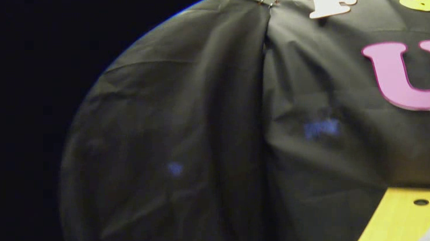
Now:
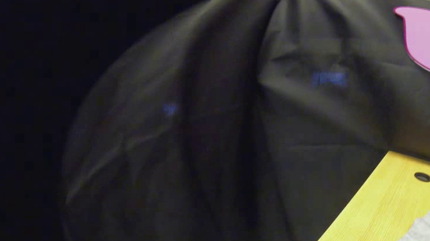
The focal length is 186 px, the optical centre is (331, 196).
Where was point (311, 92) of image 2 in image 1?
[312, 147]
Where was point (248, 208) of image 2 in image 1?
out of view
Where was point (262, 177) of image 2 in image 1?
[282, 227]
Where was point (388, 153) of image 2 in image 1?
[388, 190]
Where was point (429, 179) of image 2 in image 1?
[427, 202]
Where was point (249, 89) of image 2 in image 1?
[260, 150]
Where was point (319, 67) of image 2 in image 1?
[314, 122]
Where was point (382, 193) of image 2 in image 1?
[389, 222]
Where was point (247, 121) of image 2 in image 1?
[263, 178]
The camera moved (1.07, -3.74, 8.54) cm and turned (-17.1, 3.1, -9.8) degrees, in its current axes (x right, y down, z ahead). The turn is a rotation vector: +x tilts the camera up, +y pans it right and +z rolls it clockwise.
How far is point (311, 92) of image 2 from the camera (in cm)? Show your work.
Same point in image 1: (312, 147)
Lens distortion: too large to triangulate
Depth by eye ≈ 48.5 cm
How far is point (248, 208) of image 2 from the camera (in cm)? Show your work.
Same point in image 1: out of view, so can't triangulate
Depth by eye ≈ 60.7 cm
